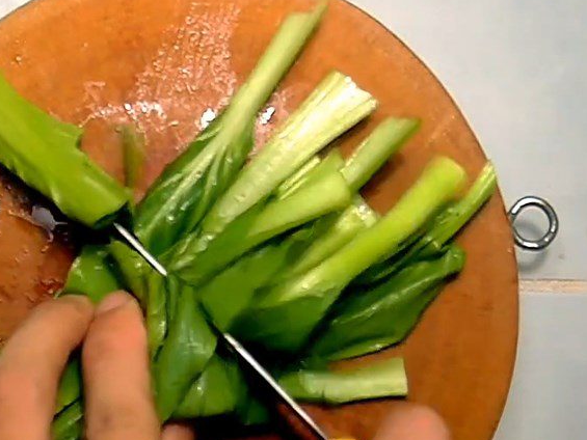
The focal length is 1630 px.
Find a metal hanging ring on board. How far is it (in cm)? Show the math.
Position in the image: (549, 216)
Edge pixels: (527, 196), (540, 250)
Size in pixels = √((540 − 527)² + (250 − 196)²) = 56 px
Physical size ≈ 2.2 cm
Depth = focal length × physical size / size in pixels = 1630 × 2.2 / 56 = 64.0 cm
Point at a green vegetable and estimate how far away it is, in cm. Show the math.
Position in the image: (217, 146)
Edge pixels: (147, 246), (323, 3)
Size in pixels = √((323 − 147)² + (246 − 3)²) = 300 px
Physical size ≈ 10.4 cm
Depth = focal length × physical size / size in pixels = 1630 × 10.4 / 300 = 56.5 cm
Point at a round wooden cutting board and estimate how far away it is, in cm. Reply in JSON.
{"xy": [165, 87], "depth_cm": 57.8}
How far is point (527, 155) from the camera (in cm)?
65.6
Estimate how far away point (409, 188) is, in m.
0.58
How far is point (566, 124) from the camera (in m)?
0.66
